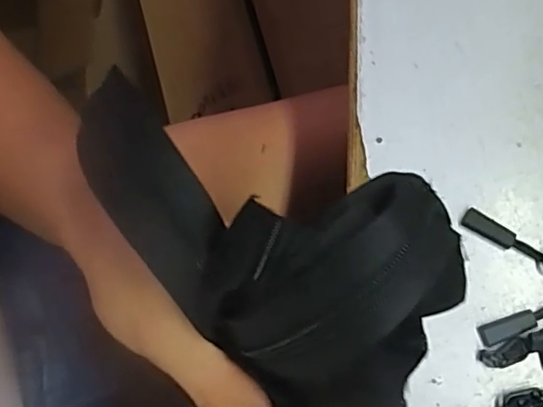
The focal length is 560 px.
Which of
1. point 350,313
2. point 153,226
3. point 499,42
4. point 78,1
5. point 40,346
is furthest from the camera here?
point 78,1

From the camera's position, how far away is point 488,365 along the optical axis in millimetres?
226

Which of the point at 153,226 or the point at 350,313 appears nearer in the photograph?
the point at 350,313

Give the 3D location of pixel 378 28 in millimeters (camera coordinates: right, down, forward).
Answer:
(53, -87, 277)

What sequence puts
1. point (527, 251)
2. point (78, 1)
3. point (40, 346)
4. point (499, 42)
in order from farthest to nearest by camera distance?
point (78, 1)
point (40, 346)
point (499, 42)
point (527, 251)

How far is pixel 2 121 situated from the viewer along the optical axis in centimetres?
26.0

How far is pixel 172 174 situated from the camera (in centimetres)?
17.7

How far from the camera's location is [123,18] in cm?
109.6

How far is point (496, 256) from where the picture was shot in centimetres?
23.9

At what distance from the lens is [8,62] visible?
0.940 ft

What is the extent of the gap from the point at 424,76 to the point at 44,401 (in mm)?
249

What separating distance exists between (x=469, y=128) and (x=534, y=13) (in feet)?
0.22

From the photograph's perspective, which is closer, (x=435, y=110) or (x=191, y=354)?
(x=191, y=354)

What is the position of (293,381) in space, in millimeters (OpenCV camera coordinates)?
(7, 56, 177)

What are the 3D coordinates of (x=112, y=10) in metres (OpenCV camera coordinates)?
(-0.279, -0.348, 1.087)

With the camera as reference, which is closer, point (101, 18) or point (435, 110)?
point (435, 110)

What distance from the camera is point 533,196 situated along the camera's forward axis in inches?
9.64

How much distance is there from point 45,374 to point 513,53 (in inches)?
11.20

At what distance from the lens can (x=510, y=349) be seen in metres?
0.22

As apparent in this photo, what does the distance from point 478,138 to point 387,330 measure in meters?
0.14

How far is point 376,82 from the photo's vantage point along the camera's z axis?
269mm

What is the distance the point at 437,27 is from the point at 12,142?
19.7 centimetres
